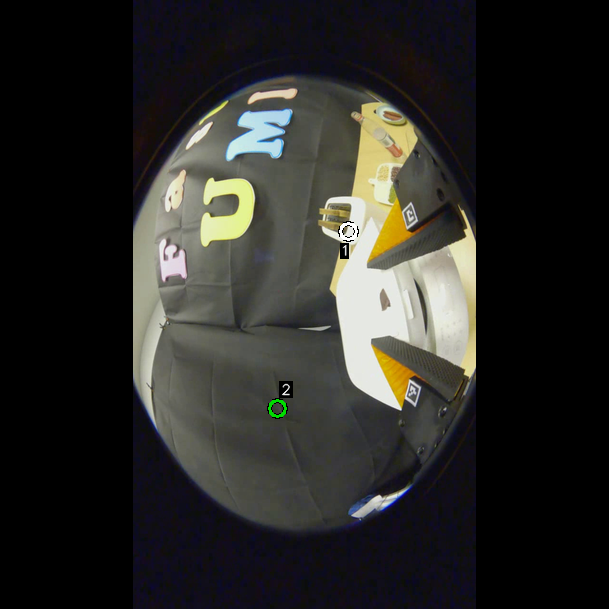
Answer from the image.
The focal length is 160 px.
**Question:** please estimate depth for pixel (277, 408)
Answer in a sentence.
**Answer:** The depth is 593 millimeters.

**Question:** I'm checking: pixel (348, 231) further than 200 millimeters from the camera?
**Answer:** yes

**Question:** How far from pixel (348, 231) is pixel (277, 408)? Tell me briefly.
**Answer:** 764 millimeters

